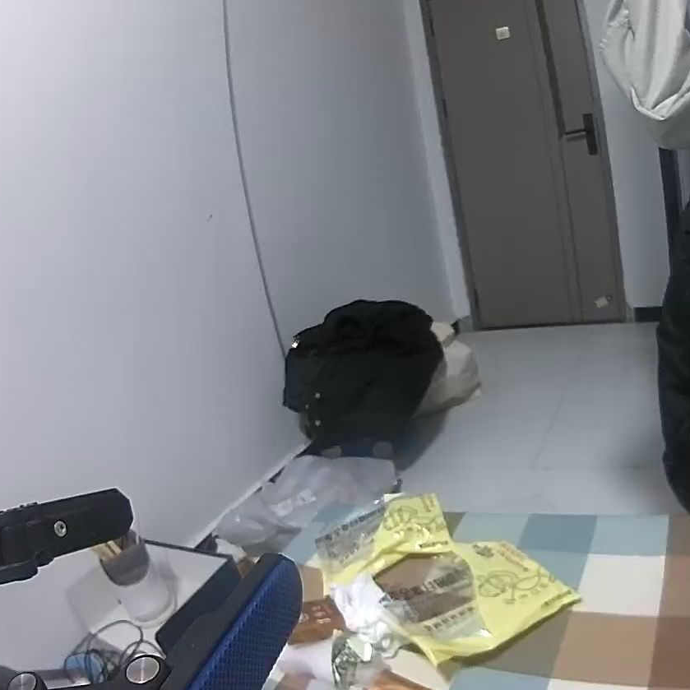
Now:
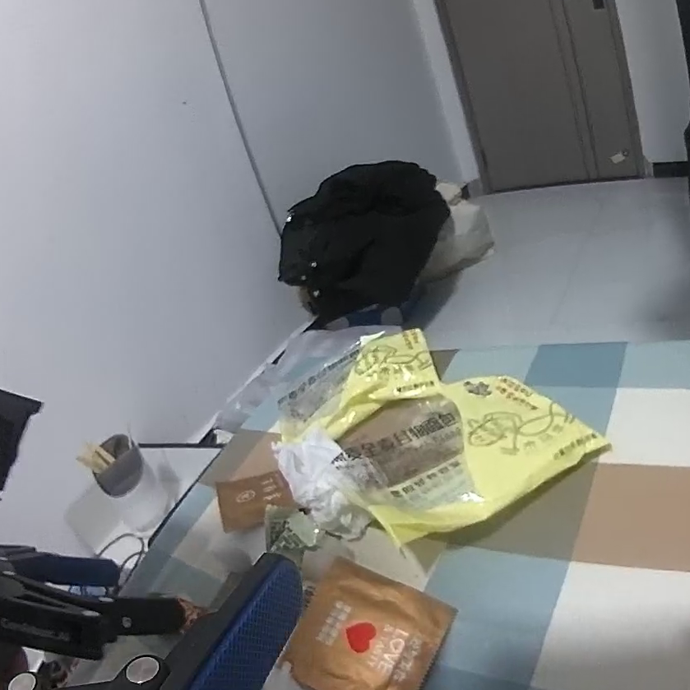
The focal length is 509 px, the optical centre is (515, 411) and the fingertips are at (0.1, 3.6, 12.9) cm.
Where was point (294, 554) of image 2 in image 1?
[354, 665]
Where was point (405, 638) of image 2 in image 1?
out of view
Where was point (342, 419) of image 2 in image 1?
[374, 564]
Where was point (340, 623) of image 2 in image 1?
out of view
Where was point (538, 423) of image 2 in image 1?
[529, 581]
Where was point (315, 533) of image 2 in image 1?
[367, 652]
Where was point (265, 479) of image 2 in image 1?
[314, 606]
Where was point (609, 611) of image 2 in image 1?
out of view
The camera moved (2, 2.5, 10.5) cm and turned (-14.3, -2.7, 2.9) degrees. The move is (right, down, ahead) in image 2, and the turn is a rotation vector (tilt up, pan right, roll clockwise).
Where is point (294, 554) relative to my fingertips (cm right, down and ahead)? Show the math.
In image 1: (354, 665)
Lens distortion: noticeable, but triangulation still works here
Corrected for the turn = (354, 665) rotated by (14.3, 2.7, -2.9) degrees = (401, 525)
Shift in x = 401 - 294 = 107 px
Pixels from centre = 401 - 515 = -114 px
Depth = (focal length * move right - pixels from centre * move ahead) / shift = (509 * 2 - (-114) * 10.5) / 107 = (1018 - (-1197)) / 107 = 2215 / 107 = 20.7 cm
Right of the camera: about -10.0 cm
Down from the camera: about 6.4 cm
From the fingertips = (right, down, depth) - fingertips = (-10.0, 6.4, 20.7) - (0.1, 3.6, 12.9) = (-10.1, 2.8, 7.8) cm
Between the fingers? no
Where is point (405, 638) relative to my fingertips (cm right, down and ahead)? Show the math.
In image 1: out of view, so can't triangulate
Depth by eye: about 19.6 cm
Right of the camera: about -4.7 cm
Down from the camera: about 9.6 cm
From the fingertips = (right, down, depth) - fingertips = (-4.7, 9.6, 19.6) - (0.1, 3.6, 12.9) = (-4.8, 6.0, 6.7) cm
Between the fingers? no
